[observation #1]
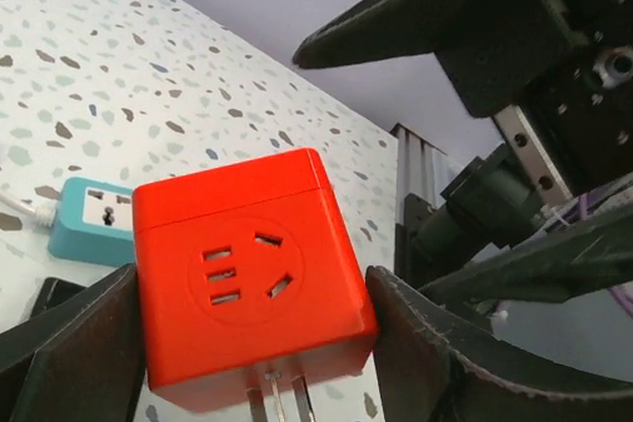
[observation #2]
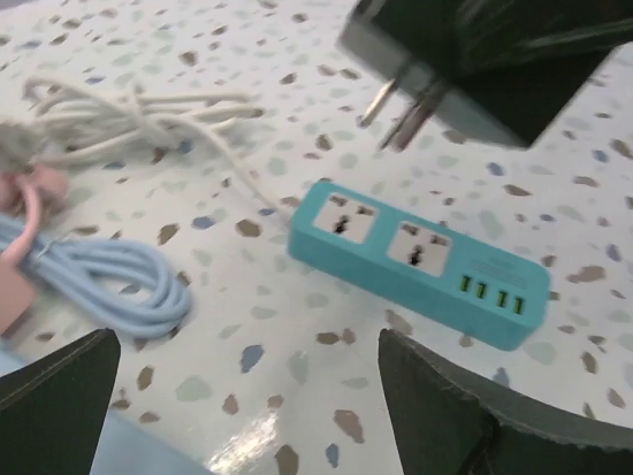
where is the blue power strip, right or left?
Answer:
right
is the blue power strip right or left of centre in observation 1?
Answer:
left
